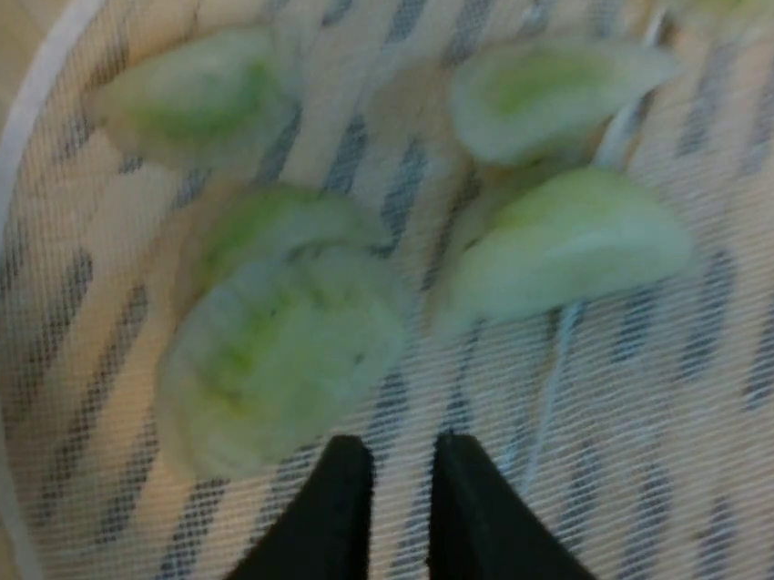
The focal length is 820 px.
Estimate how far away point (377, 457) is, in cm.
16.6
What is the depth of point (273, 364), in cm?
15.1
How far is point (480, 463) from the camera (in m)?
0.104
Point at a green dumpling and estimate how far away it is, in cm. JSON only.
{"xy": [282, 355], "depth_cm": 15.2}
